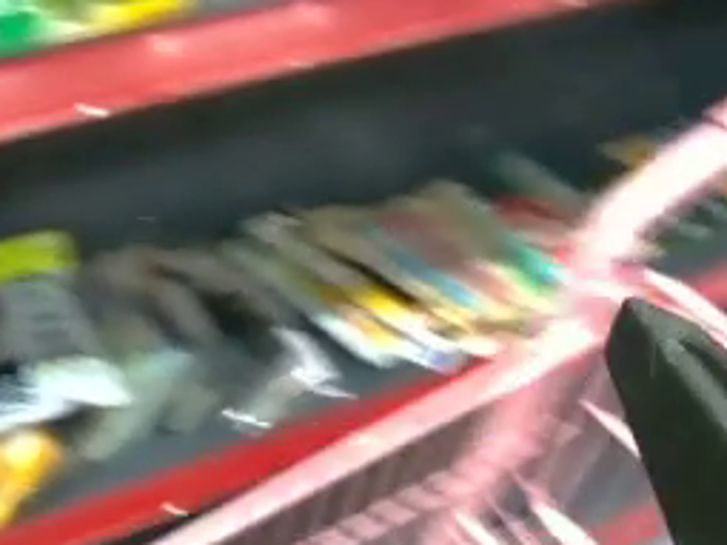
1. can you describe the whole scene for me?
it's a very blurry, tilted view of what looks like a store shelf, dark inside with red edges and a row of mixed packages leaning on it. a shiny pinkish-red frame, probably a shopping cart, runs across the front, and a dark gripper finger pokes in from the right.
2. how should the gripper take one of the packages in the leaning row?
pinch a single package gently near its top edge and pull it up and out slowly so the ones next to it don't topple.
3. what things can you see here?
a dark shelf with red edges, a row of colorful packages, a pinkish-red cart or basket frame, and a dark gripper finger.
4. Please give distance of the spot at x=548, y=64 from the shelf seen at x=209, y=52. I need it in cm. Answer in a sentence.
The vector from the spot at x=548, y=64 to the shelf seen at x=209, y=52 has a length of 71.8 centimeters.
